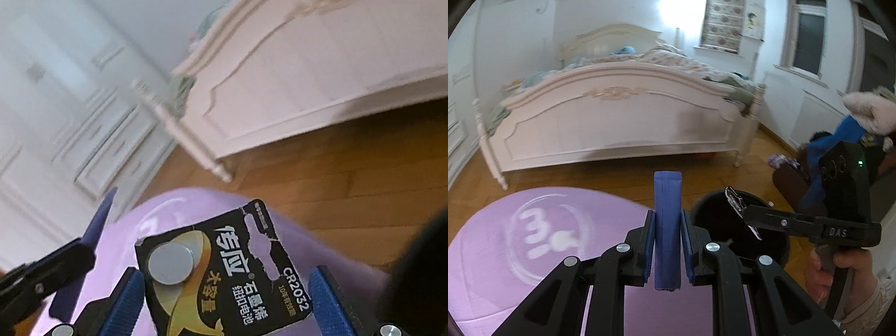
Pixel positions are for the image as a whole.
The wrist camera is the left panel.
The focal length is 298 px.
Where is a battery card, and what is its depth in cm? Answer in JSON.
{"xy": [226, 285], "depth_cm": 12.0}
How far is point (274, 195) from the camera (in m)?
1.233
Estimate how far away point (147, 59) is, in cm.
256.9
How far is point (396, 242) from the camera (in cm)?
71.3
